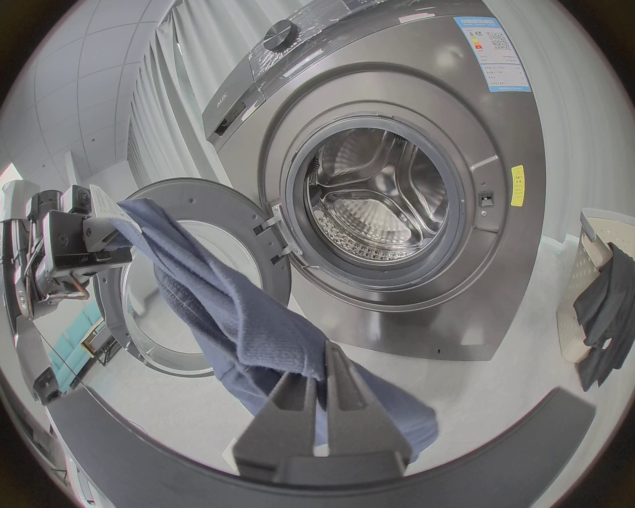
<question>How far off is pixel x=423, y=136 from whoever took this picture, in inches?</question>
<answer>6.9 in</answer>
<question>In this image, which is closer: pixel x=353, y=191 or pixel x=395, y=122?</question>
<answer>Pixel x=395, y=122</answer>
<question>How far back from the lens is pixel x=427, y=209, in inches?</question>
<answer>18.6 in</answer>
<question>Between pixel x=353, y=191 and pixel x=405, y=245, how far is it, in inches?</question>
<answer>10.3 in</answer>
